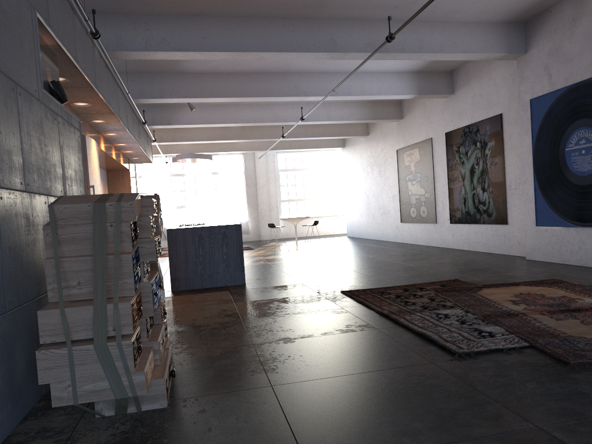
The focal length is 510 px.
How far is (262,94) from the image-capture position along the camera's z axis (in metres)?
10.4

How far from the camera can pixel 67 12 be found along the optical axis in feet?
16.2

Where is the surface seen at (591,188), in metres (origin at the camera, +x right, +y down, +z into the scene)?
(3.92, -0.65, 7.35)

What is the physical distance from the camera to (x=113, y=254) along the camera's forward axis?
2.95m

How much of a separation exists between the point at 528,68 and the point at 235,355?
23.5 feet

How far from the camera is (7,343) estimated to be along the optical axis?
2807 mm

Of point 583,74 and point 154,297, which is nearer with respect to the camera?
point 154,297

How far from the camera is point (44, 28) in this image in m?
4.16

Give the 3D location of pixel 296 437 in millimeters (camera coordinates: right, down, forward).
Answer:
(-103, 984, 2467)

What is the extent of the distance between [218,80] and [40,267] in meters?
7.49

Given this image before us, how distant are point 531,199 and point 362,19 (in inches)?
161

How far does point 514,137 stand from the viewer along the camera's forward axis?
9.38 metres

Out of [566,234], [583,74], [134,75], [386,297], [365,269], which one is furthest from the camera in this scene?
[134,75]

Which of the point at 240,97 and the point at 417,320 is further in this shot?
the point at 240,97

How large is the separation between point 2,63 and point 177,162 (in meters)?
11.0

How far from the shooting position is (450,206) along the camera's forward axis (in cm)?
1191

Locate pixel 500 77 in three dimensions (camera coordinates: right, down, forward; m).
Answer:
(3.44, -2.93, 9.67)

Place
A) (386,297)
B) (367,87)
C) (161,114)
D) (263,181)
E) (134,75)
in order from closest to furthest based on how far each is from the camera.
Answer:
(386,297)
(134,75)
(367,87)
(161,114)
(263,181)

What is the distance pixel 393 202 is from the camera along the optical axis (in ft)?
50.2

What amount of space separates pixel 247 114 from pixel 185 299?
745 centimetres

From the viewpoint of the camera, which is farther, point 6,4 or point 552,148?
point 552,148

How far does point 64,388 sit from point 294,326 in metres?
2.49

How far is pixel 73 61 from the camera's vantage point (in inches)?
198
